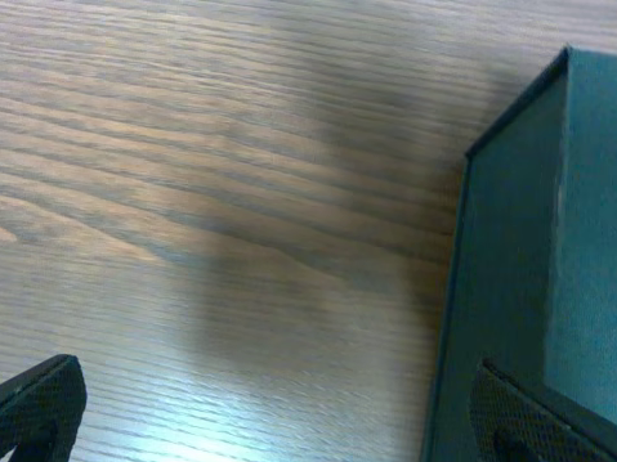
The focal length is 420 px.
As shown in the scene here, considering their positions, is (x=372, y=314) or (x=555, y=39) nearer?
(x=372, y=314)

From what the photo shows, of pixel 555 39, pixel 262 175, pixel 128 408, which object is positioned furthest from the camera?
pixel 555 39

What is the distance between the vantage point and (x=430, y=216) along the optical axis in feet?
0.69

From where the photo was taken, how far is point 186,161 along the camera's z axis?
207 mm

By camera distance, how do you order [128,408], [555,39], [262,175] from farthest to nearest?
1. [555,39]
2. [262,175]
3. [128,408]

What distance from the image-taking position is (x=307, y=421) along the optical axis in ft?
0.60

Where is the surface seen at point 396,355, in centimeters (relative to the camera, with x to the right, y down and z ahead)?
(3.9, 5.7, 19.3)

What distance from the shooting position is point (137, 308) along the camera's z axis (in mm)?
188

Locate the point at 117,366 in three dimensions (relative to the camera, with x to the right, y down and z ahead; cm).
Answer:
(-8.6, 6.1, 18.1)

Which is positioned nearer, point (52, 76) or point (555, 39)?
point (52, 76)

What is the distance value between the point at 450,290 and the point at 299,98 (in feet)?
0.40

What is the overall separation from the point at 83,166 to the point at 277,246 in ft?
0.35

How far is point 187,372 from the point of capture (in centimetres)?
18.3

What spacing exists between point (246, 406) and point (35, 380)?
118mm

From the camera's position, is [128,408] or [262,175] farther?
[262,175]

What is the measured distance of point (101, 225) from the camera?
0.20 metres

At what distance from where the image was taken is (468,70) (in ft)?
0.76

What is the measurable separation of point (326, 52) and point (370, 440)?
0.20 meters

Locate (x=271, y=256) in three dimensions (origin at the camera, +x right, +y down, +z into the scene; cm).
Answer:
(-1.8, 1.2, 19.9)

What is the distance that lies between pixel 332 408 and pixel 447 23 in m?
0.21

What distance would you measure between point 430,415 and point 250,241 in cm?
11.0

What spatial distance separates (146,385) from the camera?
180 millimetres

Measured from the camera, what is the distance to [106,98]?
0.21m
